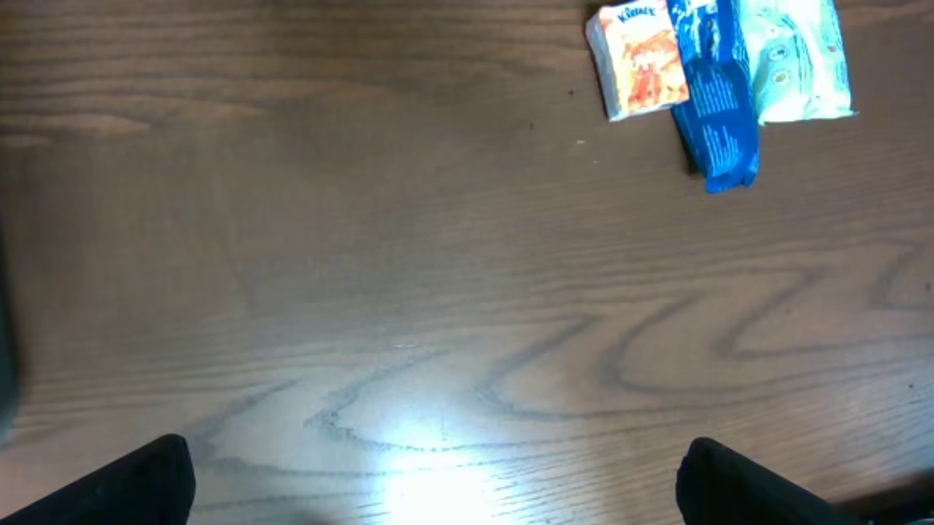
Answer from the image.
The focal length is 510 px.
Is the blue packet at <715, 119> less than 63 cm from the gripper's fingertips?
yes
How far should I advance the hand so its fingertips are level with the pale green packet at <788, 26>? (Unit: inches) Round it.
14 in
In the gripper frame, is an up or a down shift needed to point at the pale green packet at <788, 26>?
up
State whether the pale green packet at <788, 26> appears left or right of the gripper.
right
